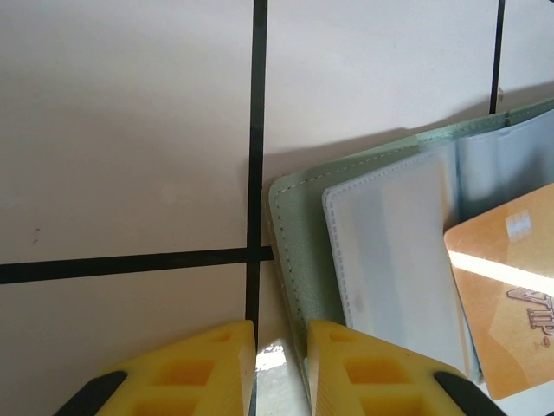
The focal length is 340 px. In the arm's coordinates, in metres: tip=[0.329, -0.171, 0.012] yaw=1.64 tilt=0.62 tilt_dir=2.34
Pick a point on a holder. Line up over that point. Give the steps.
Holder: at (299, 225)
Spot straight below the gripper: (274, 330)
Gap right in the image: about 0.004 m
Gap up in the image: about 0.030 m
Image right, in the arm's axes = (cos(yaw), sin(yaw)) = (cos(1.64), sin(1.64)) = (-0.069, 0.998)
Image up, in the arm's axes = (-sin(yaw), cos(yaw)) = (-0.998, -0.069)
Move = gap right * image right + gap up * image up = 0.004 * (-0.069, 0.998) + 0.030 * (-0.998, -0.069) = (-0.030, 0.002) m
New position = tip + move = (0.329, -0.171) + (-0.030, 0.002) = (0.299, -0.169) m
Length of the move = sqrt((-0.030)^2 + 0.002^2) = 0.030 m
Lined up already (within 0.02 m)? 0.030 >= 0.02, so no
